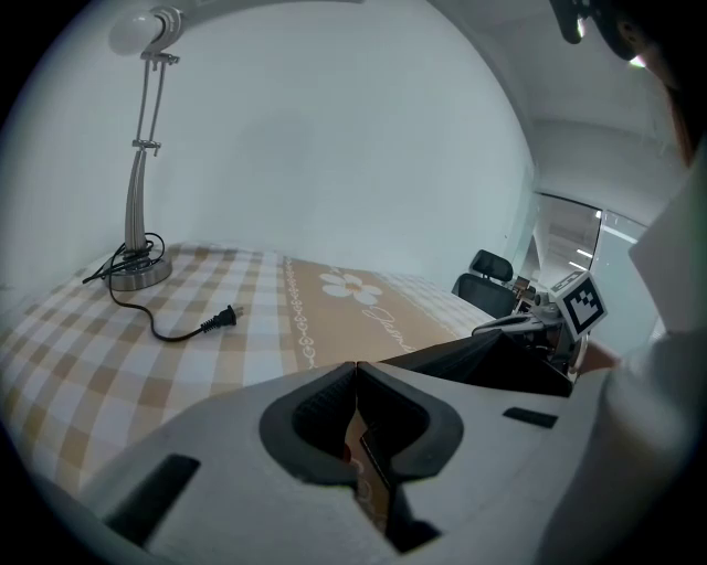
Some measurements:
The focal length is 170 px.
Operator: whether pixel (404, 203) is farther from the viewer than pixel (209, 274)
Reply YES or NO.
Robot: YES
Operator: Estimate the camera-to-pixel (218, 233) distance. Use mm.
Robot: 385 mm
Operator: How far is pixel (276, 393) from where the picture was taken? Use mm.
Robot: 64 mm
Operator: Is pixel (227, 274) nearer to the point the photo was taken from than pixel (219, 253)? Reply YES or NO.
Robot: YES
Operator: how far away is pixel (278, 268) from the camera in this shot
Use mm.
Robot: 423 mm
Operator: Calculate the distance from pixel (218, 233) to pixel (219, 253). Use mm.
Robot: 64 mm
